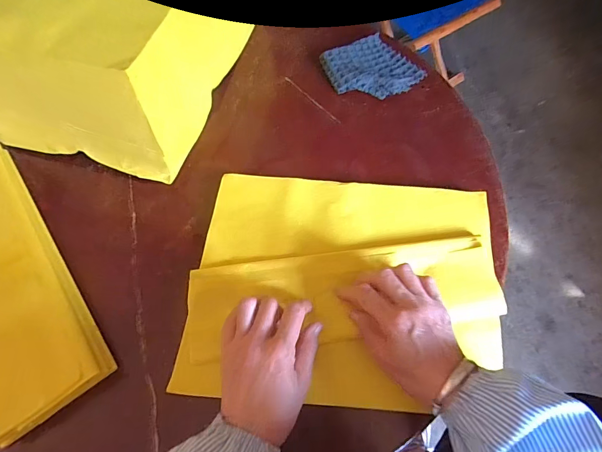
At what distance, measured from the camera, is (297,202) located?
18.64 inches

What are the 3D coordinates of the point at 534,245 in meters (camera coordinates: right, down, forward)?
(0.657, 0.054, 0.980)

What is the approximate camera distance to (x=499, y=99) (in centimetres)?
121.7

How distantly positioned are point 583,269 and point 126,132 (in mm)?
1135

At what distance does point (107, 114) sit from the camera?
0.407m

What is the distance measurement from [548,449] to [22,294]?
1.705 ft

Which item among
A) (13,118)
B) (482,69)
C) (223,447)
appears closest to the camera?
(223,447)

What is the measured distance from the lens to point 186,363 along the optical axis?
391 millimetres

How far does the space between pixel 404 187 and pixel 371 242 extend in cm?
9.9

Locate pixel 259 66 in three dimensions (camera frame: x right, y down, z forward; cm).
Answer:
(-6.6, -25.7, 59.3)

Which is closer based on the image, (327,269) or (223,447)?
(223,447)

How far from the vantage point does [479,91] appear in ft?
4.065

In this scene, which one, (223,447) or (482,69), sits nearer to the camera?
(223,447)

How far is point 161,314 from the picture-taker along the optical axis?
424 millimetres

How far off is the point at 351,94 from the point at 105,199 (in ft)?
1.271

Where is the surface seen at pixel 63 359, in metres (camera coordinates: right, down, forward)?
(-0.237, 0.133, 0.381)

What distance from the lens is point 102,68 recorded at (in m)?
0.342

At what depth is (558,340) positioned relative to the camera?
2.908 ft

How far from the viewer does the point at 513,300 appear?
876mm

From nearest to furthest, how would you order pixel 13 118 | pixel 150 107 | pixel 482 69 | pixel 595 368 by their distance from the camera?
1. pixel 150 107
2. pixel 13 118
3. pixel 595 368
4. pixel 482 69

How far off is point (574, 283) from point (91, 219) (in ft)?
3.735

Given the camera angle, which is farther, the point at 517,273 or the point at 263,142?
the point at 517,273

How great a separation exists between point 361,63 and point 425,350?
449 millimetres
